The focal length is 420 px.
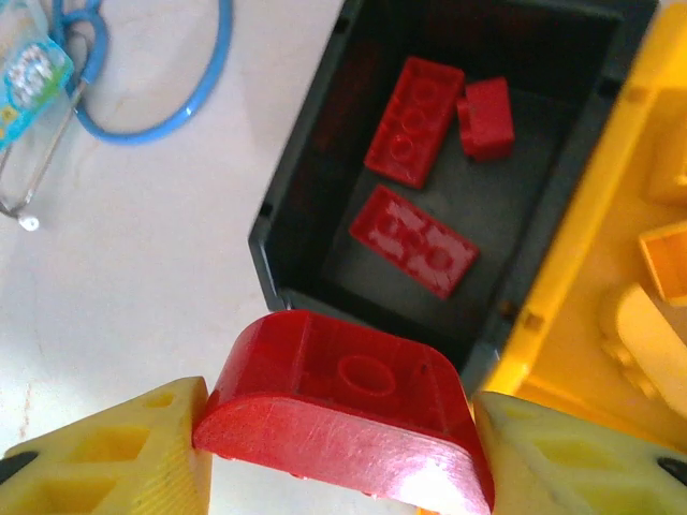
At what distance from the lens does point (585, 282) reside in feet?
0.703

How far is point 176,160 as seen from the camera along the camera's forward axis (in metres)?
0.309

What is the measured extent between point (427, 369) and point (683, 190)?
16.5cm

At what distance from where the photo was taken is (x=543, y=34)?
0.579ft

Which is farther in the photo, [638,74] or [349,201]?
[349,201]

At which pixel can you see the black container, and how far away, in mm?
[281,241], 207 mm

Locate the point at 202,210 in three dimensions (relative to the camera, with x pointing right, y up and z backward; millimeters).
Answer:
(-99, 33, -299)

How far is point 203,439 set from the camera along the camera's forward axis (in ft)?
0.250

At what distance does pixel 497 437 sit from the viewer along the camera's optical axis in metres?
0.075

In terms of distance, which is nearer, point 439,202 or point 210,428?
point 210,428

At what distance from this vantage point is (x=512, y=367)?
15.9 cm

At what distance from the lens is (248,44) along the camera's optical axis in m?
0.294

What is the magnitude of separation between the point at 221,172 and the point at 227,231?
4.2 cm

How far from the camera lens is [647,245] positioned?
188 mm

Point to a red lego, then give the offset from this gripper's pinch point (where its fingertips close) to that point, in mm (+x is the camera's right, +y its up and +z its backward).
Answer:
[344,392], offset (-1, 8, 15)

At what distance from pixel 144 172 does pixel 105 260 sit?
0.248ft

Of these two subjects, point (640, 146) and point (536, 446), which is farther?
point (640, 146)

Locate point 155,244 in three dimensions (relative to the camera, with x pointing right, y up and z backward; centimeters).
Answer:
(-13.8, 1.0, -31.1)

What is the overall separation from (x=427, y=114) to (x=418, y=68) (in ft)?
0.085
